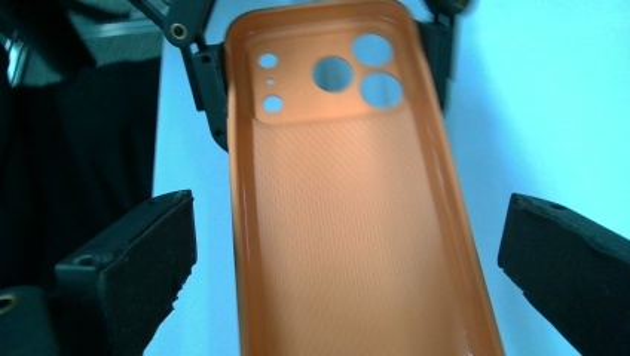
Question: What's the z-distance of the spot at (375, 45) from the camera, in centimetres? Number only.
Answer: 13.5

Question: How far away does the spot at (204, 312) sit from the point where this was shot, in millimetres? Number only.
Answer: 172

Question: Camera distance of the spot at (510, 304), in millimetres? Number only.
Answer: 170

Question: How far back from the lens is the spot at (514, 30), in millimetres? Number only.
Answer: 234

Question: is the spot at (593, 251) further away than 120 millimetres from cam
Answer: no

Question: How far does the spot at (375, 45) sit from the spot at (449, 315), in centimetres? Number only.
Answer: 10.9

